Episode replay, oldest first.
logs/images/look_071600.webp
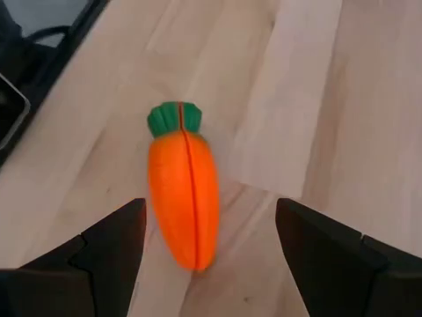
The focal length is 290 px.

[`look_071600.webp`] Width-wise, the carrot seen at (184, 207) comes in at 0.034 metres.
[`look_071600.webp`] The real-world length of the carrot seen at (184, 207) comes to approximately 0.087 metres.
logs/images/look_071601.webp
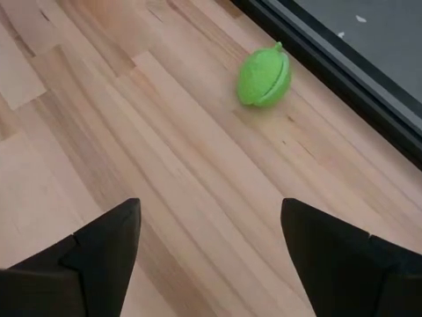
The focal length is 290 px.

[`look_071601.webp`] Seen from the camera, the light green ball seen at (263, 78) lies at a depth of 0.280 metres.
